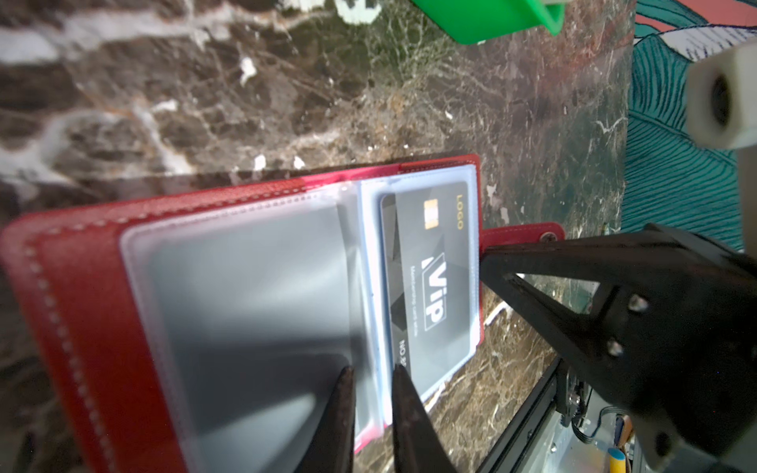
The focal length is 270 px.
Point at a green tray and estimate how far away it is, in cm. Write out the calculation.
Location: (474, 20)
Opposite edges: (435, 22), (563, 22)
Apparent span = 563 - 435 = 128 px
True span ~ 5.1 cm
Distance from the camera = focal length * true span / apparent span = 270 * 5.1 / 128 = 10.8 cm
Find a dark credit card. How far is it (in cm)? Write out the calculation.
Location: (424, 217)
Opposite edges: (427, 188), (439, 380)
Apparent span = sqrt((439 - 427)**2 + (380 - 188)**2) = 192 px
True span ~ 8.5 cm
Distance from the camera = focal length * true span / apparent span = 270 * 8.5 / 192 = 12.0 cm
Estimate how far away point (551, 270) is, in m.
0.127
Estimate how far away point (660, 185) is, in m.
0.472
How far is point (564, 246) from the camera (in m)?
0.129
